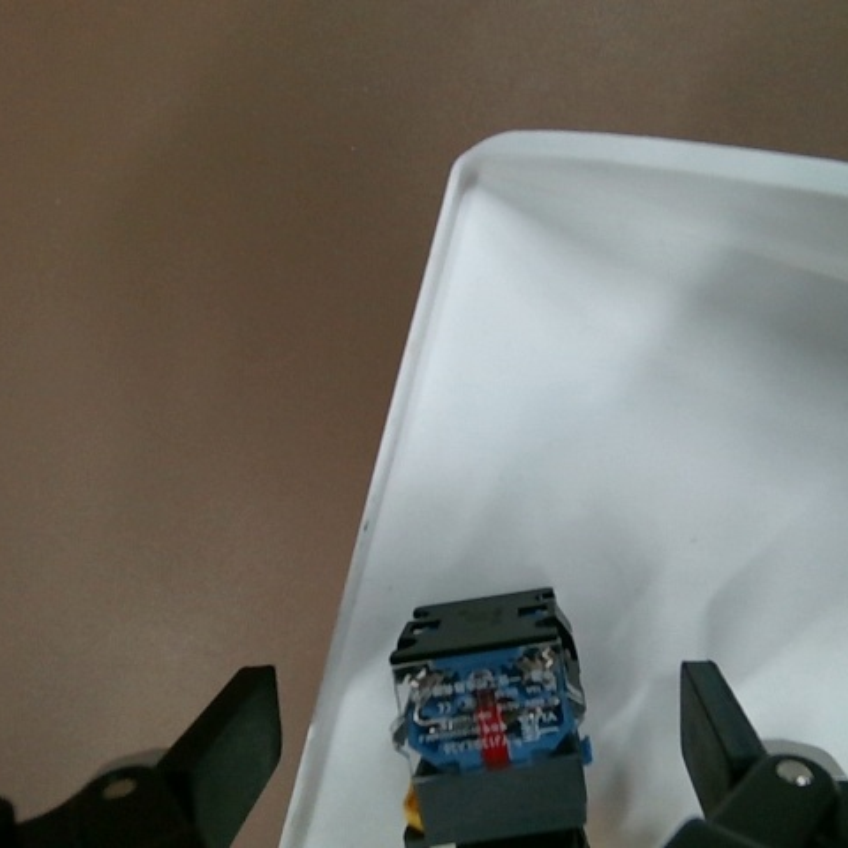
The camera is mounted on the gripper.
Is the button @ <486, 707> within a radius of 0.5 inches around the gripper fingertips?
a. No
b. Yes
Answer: a. No
